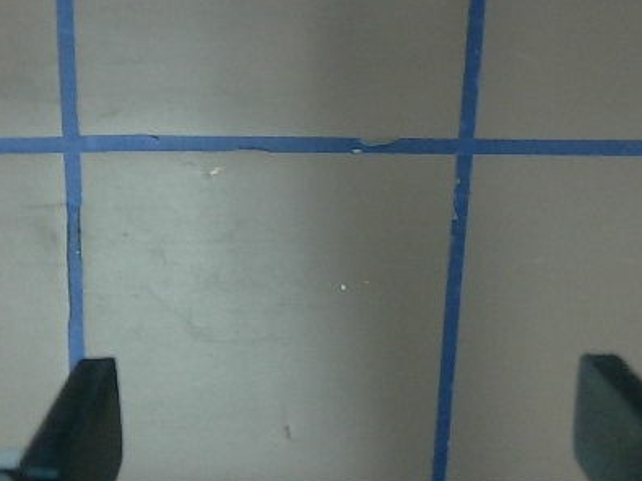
Query: Between pixel 59,467 and pixel 347,340, which is nearer the lens? Use a full sentence.
Result: Between pixel 347,340 and pixel 59,467, the one more in the foreground is pixel 59,467.
Query: Which object, pixel 75,475 or pixel 418,108, has more distance to the camera? Use a full sentence.
Result: Comparing how far pixel 75,475 and pixel 418,108 are from the camera, the farther is pixel 418,108.
Query: Is pixel 2,392 less than 11 in away from where the picture was taken? True or false?
Result: False.
